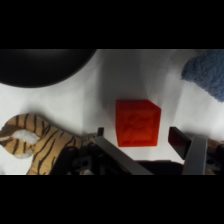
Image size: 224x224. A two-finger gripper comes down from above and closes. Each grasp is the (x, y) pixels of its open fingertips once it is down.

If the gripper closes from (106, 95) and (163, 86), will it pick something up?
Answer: No

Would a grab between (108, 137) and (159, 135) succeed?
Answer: Yes

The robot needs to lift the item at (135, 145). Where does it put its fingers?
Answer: [[108, 122], [161, 119]]

